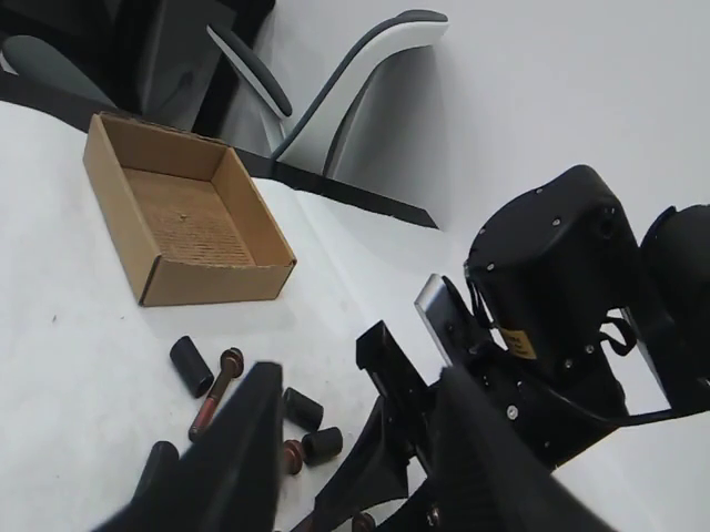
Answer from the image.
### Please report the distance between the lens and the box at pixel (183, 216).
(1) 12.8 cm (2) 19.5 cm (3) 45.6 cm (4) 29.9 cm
3

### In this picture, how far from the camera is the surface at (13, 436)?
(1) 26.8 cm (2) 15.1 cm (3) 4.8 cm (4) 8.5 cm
1

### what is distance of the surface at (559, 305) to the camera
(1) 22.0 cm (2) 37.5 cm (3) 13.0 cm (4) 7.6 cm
1

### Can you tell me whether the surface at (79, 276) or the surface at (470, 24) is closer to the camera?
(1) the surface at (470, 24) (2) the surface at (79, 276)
2

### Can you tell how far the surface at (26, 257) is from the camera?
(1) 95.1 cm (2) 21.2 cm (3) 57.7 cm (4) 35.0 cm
4

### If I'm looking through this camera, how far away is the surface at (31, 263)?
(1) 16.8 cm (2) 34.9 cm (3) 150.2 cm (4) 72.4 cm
2

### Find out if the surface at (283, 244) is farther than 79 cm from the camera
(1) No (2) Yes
1

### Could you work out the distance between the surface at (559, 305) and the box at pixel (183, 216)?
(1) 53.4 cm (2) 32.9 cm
2

